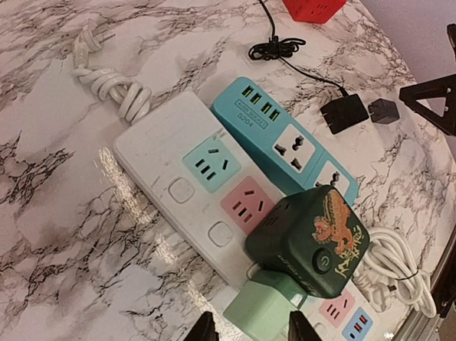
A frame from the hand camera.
If the image were flipped horizontally, which would be further left, the dark green plug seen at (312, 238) or the teal outlet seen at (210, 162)? the dark green plug
Suppose the picture is shown in a mirror. Does the dark green plug then appear on the right? no
If a scanner read this picture from top to bottom, which of the dark green plug or the white power strip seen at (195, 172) would get scanned first? the white power strip
